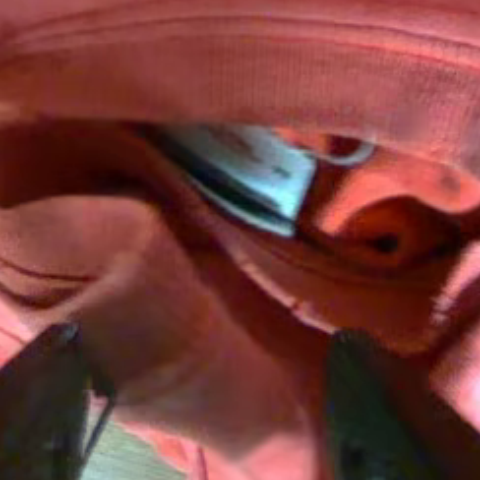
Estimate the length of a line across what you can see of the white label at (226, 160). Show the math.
Real size ≈ 3.0 cm
Edges: (162, 128), (304, 199)
Apparent size = √((304 - 162)² + (199 - 128)²) = 159 px
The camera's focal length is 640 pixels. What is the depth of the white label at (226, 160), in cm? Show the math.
Distance = focal length · real size / apparent size = 640 · 3.0 / 159 = 12.1 cm
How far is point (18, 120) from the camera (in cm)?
11.4
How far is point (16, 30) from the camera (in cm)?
11.6
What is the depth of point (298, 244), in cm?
12.3
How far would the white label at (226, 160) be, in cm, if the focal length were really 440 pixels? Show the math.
Distance = focal length · real size / apparent size = 440 · 3.0 / 159 = 8.3 cm
